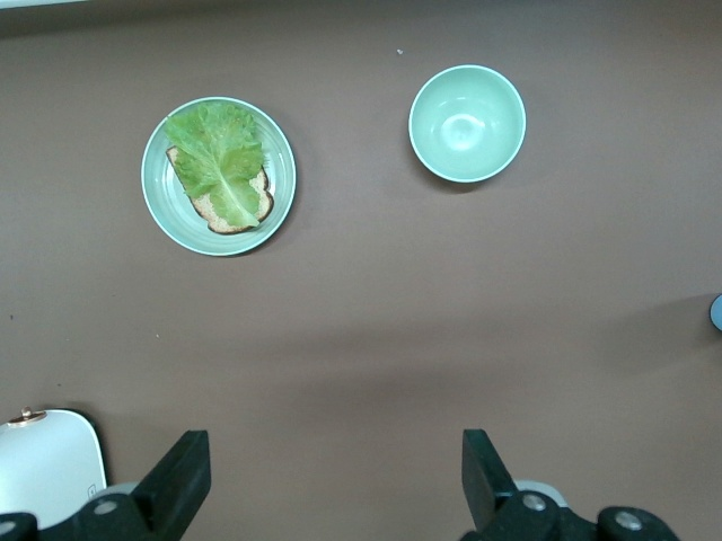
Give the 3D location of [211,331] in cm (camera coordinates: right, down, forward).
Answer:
(-20.8, 7.7, 59.2)

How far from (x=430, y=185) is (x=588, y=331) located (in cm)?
28.3

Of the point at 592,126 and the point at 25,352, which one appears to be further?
the point at 25,352

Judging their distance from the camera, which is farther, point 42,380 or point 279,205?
point 42,380

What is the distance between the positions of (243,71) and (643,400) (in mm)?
681

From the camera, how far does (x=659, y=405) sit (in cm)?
57.4

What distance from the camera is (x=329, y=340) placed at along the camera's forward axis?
0.586 meters

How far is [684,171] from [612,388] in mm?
293

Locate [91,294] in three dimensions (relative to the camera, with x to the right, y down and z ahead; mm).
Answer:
(-374, 27, 596)

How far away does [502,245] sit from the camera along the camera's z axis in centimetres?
56.7

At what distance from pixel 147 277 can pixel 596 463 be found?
0.657 m

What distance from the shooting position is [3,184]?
588mm

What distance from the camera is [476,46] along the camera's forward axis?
0.549 metres

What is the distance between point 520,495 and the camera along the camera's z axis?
0.357 feet

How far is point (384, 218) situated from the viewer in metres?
0.571

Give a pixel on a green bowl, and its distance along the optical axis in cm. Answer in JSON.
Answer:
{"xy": [468, 122], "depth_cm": 54.4}

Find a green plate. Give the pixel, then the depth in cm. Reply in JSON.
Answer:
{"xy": [159, 136], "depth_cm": 55.2}

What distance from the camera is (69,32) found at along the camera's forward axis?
22.38 inches

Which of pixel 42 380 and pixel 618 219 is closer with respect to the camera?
pixel 618 219
